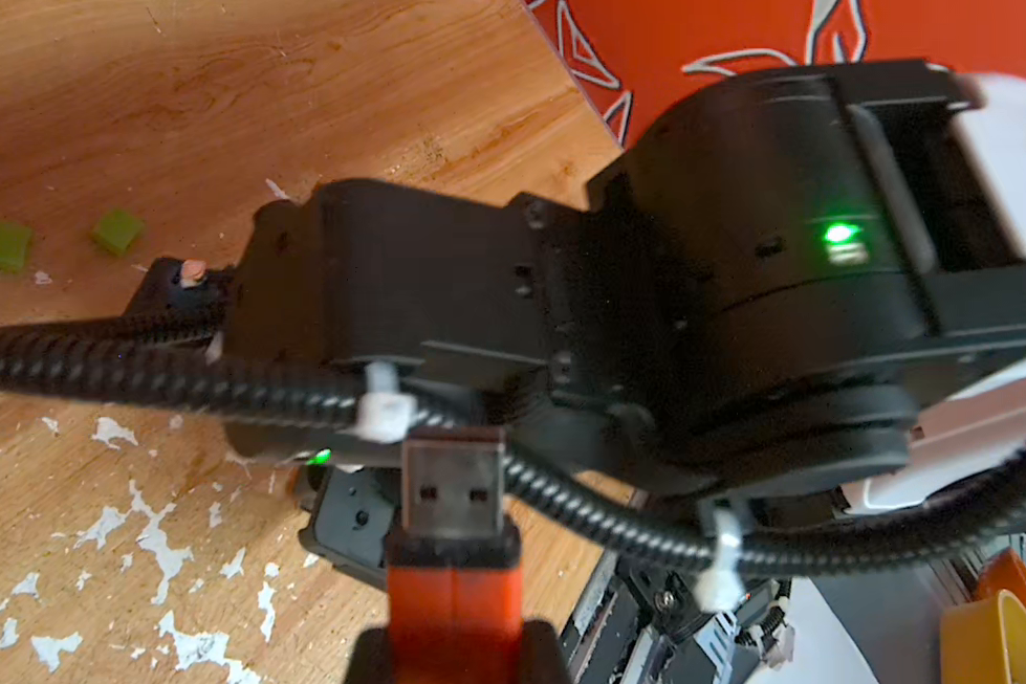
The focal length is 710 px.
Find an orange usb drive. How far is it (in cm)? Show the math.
Pixel: (456, 547)
Endpoints: (389, 630), (521, 625)
Apparent span = √((521 − 389)² + (630 − 625)²) = 132 px
Physical span ≈ 1.6 cm
Distance from the camera = focal length × physical span / apparent span = 710 × 1.6 / 132 = 8.6 cm
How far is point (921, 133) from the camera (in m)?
0.17
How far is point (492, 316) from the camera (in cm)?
15.4
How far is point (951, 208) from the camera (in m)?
0.16
